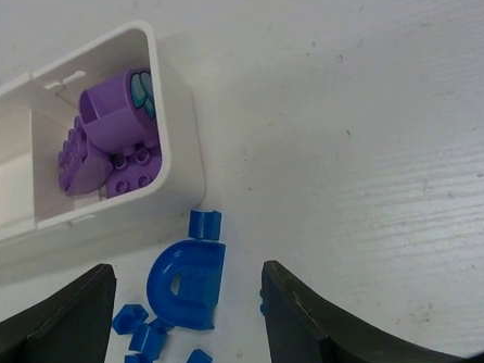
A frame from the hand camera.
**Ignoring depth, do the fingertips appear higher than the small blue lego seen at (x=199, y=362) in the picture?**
yes

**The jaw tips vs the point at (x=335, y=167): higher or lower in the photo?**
lower

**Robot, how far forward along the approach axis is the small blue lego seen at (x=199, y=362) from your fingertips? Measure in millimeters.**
7

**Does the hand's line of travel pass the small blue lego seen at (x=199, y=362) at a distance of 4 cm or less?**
no

